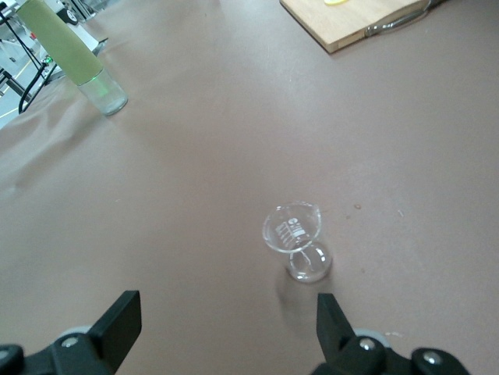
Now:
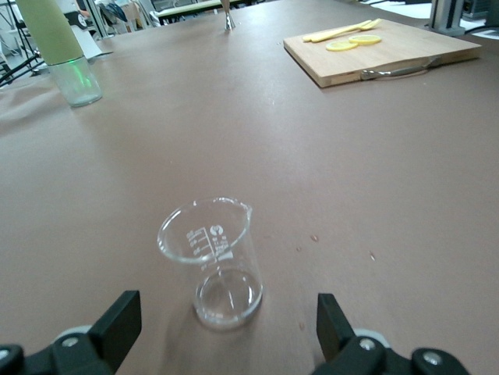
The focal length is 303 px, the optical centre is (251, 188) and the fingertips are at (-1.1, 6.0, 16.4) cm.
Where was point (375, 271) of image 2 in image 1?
[405, 225]
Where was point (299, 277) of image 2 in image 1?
[353, 238]
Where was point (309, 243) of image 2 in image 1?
[354, 211]
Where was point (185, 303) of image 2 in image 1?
[282, 269]
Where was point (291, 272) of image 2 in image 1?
[346, 235]
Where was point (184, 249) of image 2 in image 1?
[275, 238]
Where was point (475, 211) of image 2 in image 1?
[478, 163]
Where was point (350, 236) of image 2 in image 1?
[383, 200]
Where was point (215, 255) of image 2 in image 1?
[293, 234]
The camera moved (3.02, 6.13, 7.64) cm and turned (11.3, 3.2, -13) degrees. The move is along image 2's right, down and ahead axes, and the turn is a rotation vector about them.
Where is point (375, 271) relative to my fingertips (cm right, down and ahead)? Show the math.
In image 1: (405, 225)
Lens distortion: small
With the camera's turn undone = (405, 225) rotated by (-11.3, -3.2, 13) degrees = (373, 319)
Shift in y = 319 - 271 = 48 px
Pixels from centre = 319 - 188 = 131 px
Depth = (focal length × move down - pixels from centre × move ahead) / shift = (303 × 6.13 - 131 × 7.64) / 48 = (1857.39 - 1000.84) / 48 = 856.55 / 48 = 17.8 cm
Right of the camera = (x - centre x) × depth / focal length = (375 - 251) × 17.8 / 303 = 7.3 cm
Down from the camera = (y - centre y) × depth / focal length = (271 - 188) × 17.8 / 303 = 4.9 cm
From the fingertips = (right, down, depth) - fingertips = (7.3, 4.9, 17.8) - (-1.1, 6.0, 16.4) = (8.4, -1.1, 1.4) cm
Between the fingers? no
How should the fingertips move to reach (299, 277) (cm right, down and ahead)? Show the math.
In image 1: (353, 238)
Lens distortion: small
With the camera's turn undone = (353, 238) rotated by (-11.3, -3.2, 13) degrees = (319, 322)
Shift in y = 322 - 277 = 45 px
Pixels from centre = 322 - 188 = 134 px
Depth = (focal length × move down - pixels from centre × move ahead) / shift = (303 × 6.13 - 134 × 7.64) / 45 = (1857.39 - 1023.76) / 45 = 833.63 / 45 = 18.5 cm
Right of the camera = (x - centre x) × depth / focal length = (299 - 251) × 18.5 / 303 = 2.9 cm
Down from the camera = (y - centre y) × depth / focal length = (277 - 188) × 18.5 / 303 = 5.4 cm
From the fingertips = (right, down, depth) - fingertips = (2.9, 5.4, 18.5) - (-1.1, 6.0, 16.4) = (4.0, -0.6, 2.1) cm
Between the fingers? no
